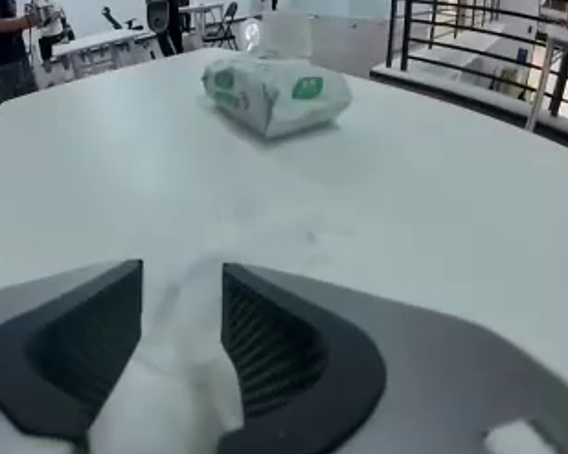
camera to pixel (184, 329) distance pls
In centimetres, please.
Pixel (184, 329) sits about 13.2 centimetres away.
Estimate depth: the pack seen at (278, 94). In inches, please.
It's about 9.0 inches away.
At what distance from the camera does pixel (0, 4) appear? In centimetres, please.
That's 60.9 centimetres.
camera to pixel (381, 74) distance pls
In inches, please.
Pixel (381, 74) sits about 89.5 inches away.
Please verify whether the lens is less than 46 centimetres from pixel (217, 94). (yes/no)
yes
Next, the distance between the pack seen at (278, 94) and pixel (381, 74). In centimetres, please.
Approximately 251.6 centimetres.
